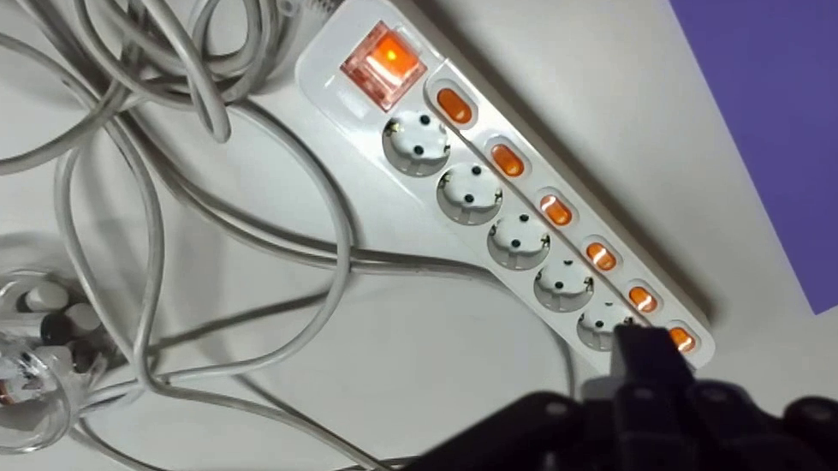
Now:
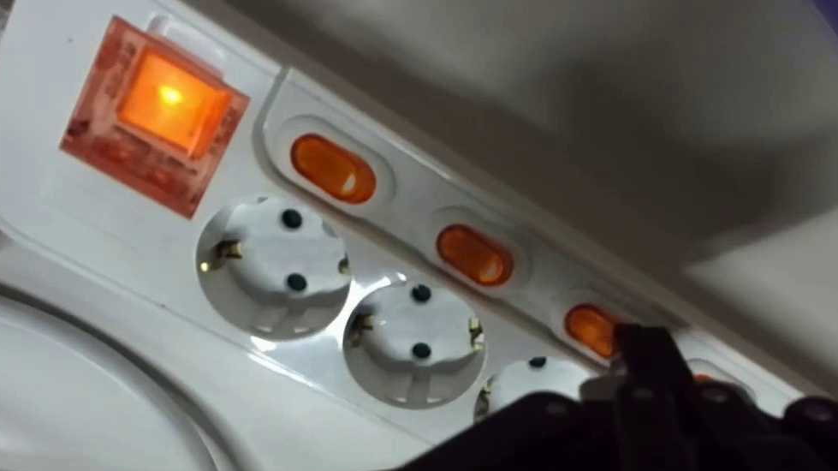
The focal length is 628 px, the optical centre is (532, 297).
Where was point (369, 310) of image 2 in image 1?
[450, 172]
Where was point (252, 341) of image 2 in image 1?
[396, 173]
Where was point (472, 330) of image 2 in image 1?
[496, 195]
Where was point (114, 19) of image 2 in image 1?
[380, 21]
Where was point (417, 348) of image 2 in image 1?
[467, 196]
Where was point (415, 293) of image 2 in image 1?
[473, 169]
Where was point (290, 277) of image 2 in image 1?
[416, 147]
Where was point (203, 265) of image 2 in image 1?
[382, 133]
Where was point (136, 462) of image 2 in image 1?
[304, 219]
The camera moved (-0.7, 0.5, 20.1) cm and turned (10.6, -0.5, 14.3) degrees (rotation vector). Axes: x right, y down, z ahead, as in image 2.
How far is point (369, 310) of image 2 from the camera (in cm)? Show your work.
Same point in image 1: (450, 172)
Lens distortion: small
Corrected for the turn = (450, 172) rotated by (-10.6, 0.5, -14.3) degrees = (443, 312)
Disparity in x = 443 - 369 = 74 px
Pixels from centre = 443 - 532 = -89 px
Depth = (focal length * move right - pixels from centre * move ahead) / disparity = (628 * (-0.7) - (-89) * 20.1) / 74 = (-439.6 - (-1788.9)) / 74 = 1349.3 / 74 = 18.2 cm
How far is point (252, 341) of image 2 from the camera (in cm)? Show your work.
Same point in image 1: (396, 173)
Lens distortion: small
Corrected for the turn = (396, 173) rotated by (-10.6, 0.5, -14.3) degrees = (392, 326)
Disparity in x = 392 - 252 = 140 px
Pixels from centre = 392 - 532 = -140 px
Depth = (focal length * move right - pixels from centre * move ahead) / disparity = (628 * (-0.7) - (-140) * 20.1) / 140 = (-439.6 - (-2814)) / 140 = 2374.4 / 140 = 17.0 cm
